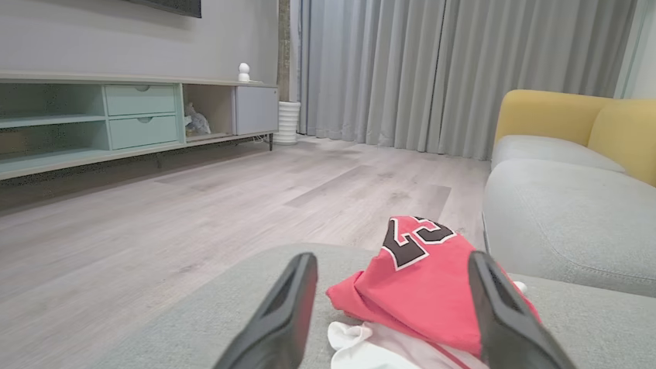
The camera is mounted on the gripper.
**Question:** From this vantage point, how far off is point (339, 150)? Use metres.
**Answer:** The camera sees point (339, 150) at a depth of 3.375 m.

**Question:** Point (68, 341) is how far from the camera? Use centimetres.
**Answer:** From the lens, point (68, 341) is about 87.8 cm away.

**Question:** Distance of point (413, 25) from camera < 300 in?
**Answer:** Yep

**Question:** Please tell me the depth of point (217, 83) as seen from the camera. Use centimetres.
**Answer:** The z-distance from the camera to point (217, 83) is 248.9 cm.

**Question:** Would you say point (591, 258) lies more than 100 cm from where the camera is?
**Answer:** Nope

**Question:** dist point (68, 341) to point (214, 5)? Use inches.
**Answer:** The real-world distance between point (68, 341) and point (214, 5) is approximately 99.0 in.

